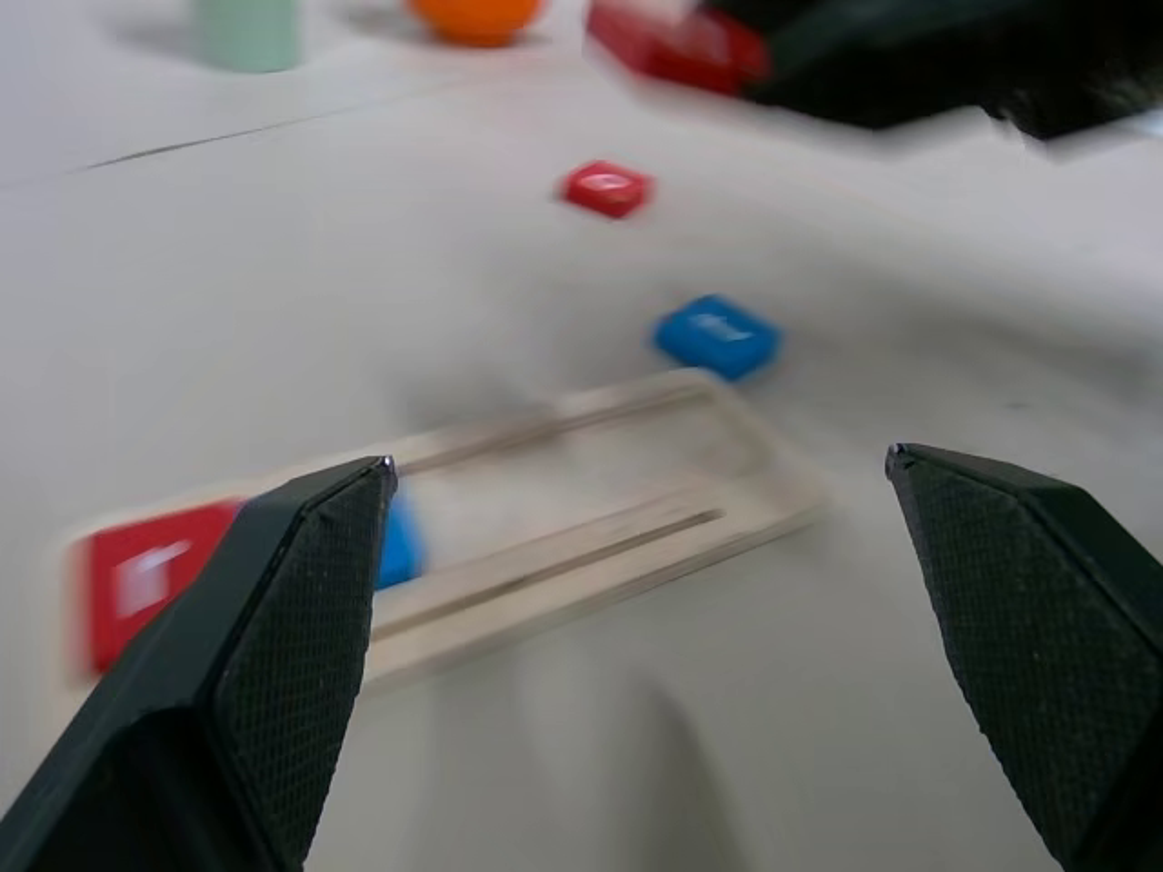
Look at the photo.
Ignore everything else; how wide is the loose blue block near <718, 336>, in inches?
The loose blue block near <718, 336>: about 1.4in.

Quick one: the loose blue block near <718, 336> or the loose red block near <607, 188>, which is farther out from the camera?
Probably the loose red block.

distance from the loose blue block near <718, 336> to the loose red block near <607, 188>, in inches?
roughly 4.2in

